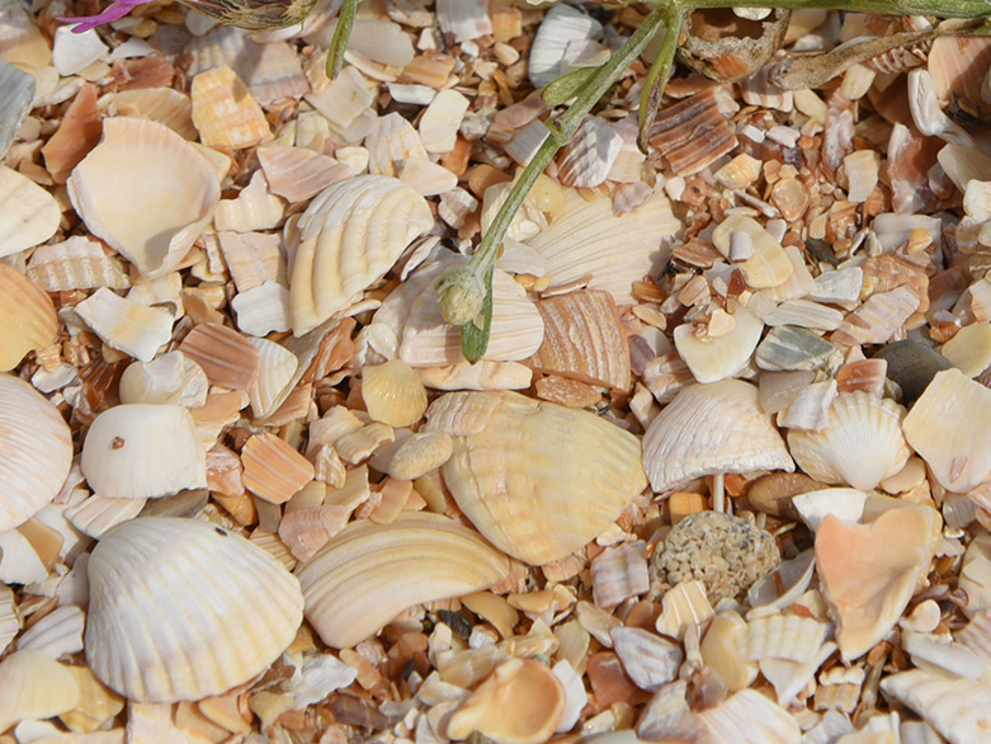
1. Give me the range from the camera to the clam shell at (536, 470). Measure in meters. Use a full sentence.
The range from the camera to the clam shell at (536, 470) is 0.166 meters.
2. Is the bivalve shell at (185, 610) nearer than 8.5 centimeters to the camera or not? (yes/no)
no
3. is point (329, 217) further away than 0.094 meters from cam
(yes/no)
yes
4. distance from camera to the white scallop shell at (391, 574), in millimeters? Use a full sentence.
The white scallop shell at (391, 574) is at a depth of 163 millimeters.
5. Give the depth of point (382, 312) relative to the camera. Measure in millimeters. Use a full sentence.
Looking through the camera, point (382, 312) is about 175 millimeters away.
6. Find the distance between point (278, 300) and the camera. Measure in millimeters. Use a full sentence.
The camera is separated from point (278, 300) by 176 millimeters.
